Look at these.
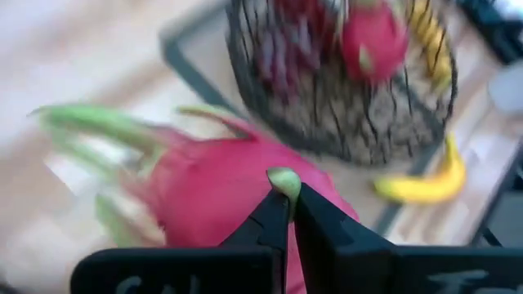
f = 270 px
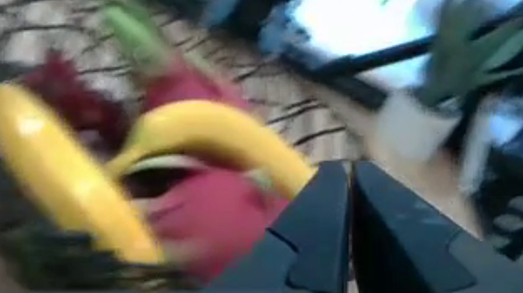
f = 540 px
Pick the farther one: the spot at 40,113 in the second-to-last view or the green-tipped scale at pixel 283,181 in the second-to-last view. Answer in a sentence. That's the spot at 40,113 in the second-to-last view.
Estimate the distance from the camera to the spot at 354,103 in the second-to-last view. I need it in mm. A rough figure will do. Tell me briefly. Depth: 422 mm.
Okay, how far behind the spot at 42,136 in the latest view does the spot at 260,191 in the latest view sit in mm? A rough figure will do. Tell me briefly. Roughly 54 mm.
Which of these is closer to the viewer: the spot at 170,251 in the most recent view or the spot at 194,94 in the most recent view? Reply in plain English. Going with the spot at 170,251 in the most recent view.
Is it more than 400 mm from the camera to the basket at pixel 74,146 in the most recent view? nope
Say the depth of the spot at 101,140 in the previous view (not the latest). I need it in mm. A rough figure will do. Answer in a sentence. It's about 304 mm away.
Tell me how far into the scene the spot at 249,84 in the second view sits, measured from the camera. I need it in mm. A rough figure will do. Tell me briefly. Approximately 707 mm.
